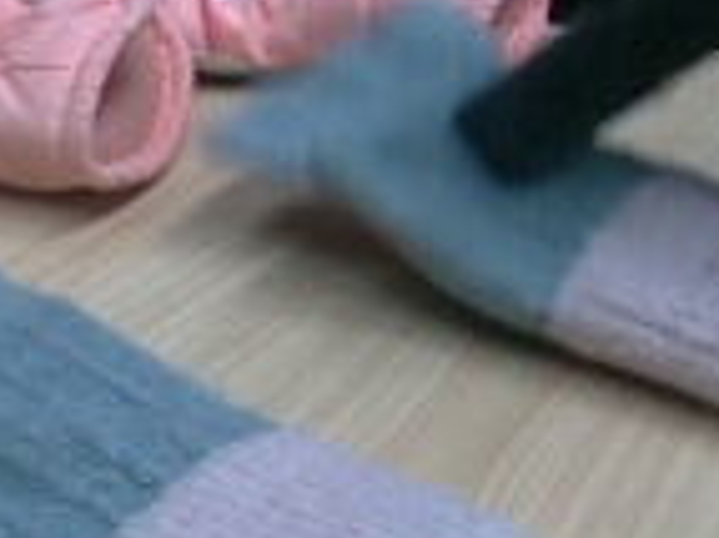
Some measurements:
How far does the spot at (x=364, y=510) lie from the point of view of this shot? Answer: 173mm
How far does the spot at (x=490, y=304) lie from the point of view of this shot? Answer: 257mm
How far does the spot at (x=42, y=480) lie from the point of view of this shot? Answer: 181mm
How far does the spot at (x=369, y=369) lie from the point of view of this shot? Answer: 245mm
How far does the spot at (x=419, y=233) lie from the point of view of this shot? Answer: 263mm
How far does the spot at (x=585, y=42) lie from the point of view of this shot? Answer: 255mm
